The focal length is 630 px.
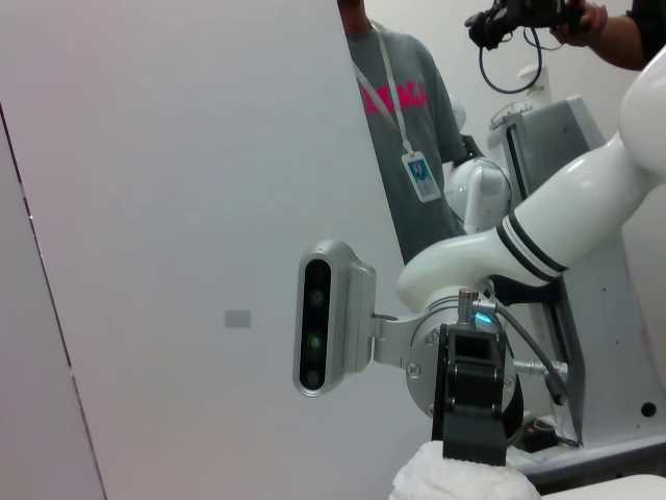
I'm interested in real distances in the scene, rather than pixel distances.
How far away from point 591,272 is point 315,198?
54.85 inches

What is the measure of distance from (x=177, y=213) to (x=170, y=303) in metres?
0.104

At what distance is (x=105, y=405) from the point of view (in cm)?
72.6

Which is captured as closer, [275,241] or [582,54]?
[275,241]

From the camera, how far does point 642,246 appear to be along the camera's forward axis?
2439 millimetres

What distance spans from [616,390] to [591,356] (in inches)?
4.76

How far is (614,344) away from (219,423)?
1498 mm

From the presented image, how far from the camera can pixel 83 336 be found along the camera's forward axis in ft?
2.372

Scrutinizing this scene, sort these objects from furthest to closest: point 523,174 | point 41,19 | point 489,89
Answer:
1. point 489,89
2. point 523,174
3. point 41,19

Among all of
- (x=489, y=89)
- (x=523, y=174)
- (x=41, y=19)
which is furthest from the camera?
(x=489, y=89)

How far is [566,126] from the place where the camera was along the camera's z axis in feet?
5.974

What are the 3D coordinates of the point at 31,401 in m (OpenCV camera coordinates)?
(-0.293, 0.149, 0.638)

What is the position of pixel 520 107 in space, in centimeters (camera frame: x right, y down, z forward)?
(61.8, -45.8, 202.0)

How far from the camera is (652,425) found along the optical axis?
1.875 m

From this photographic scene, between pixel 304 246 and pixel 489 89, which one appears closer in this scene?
pixel 304 246

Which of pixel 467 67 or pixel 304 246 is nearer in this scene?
pixel 304 246

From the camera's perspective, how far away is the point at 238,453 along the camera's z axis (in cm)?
73.0

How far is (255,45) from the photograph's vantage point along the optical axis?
720 millimetres

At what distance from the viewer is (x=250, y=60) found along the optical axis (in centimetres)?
72.0

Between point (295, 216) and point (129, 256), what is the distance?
0.633ft

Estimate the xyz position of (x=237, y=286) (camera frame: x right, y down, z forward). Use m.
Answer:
(-0.100, 0.040, 0.725)

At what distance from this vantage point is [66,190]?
28.24 inches

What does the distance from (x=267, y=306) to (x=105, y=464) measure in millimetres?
256
